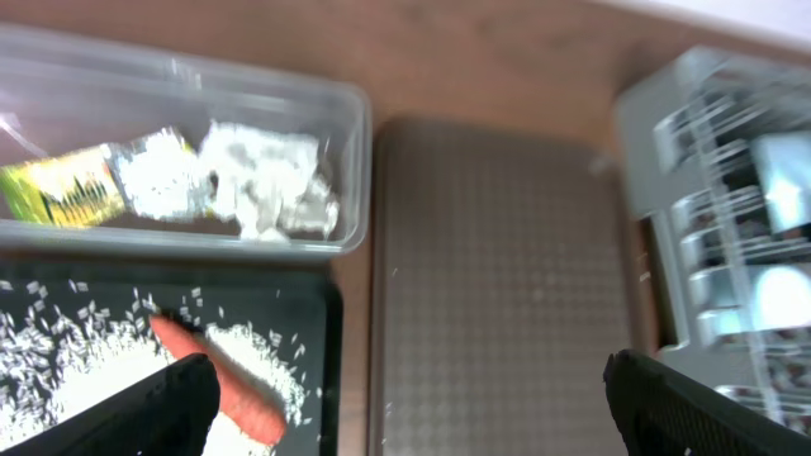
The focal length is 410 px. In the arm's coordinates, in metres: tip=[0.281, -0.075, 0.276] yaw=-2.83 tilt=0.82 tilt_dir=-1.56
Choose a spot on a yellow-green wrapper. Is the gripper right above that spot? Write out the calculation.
Yellow-green wrapper: pixel (62, 195)
Spot straight below the gripper: (307, 363)
Offset right in the image ~ -0.195 m
Offset up in the image ~ 0.119 m
Image right, in the arm's axes = (cos(yaw), sin(yaw)) = (cos(-2.83), sin(-2.83)) = (-0.952, -0.307)
Image up, in the arm's axes = (-sin(yaw), cos(yaw)) = (0.307, -0.952)
Move = offset right * image right + offset up * image up = -0.195 * (-0.952, -0.307) + 0.119 * (0.307, -0.952) = (0.222, -0.053) m
New position = tip + move = (0.281, -0.075) + (0.222, -0.053) = (0.503, -0.128) m
Distance to move = sqrt(0.222**2 + (-0.053)**2) = 0.228 m
Lined up (within 0.02 m)? 0.228 >= 0.02, so no
